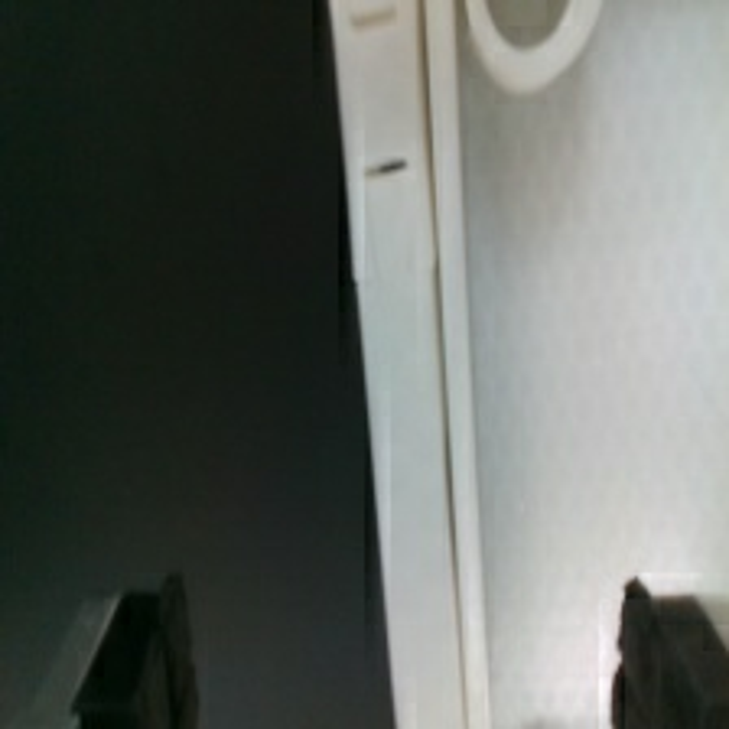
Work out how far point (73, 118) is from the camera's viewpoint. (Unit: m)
From the viewpoint of this photo, point (73, 118) is 0.178 m away.
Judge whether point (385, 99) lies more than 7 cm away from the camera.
Yes.
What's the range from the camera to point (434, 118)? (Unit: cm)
Point (434, 118) sits 12.8 cm from the camera.
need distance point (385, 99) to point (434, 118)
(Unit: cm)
The actual distance between point (385, 99) and point (434, 118) is close to 1.3 cm.
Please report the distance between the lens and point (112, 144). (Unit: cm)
Point (112, 144) appears at a camera distance of 17.7 cm.
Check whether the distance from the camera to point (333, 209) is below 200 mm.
Yes.
